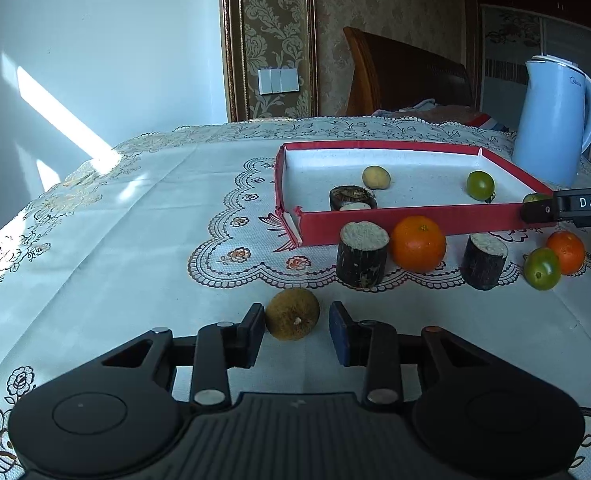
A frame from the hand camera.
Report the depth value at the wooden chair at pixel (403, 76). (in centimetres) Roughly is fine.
133 cm or so.
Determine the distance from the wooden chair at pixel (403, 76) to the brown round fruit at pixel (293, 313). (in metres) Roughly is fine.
Somewhere around 1.60 m.
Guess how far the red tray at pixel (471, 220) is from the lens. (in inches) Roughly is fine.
Roughly 9 in.
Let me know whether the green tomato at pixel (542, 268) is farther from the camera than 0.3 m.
No
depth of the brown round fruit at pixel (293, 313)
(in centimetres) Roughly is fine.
Looks like 14 cm.
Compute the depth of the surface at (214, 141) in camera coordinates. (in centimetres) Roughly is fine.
Roughly 55 cm from the viewpoint.
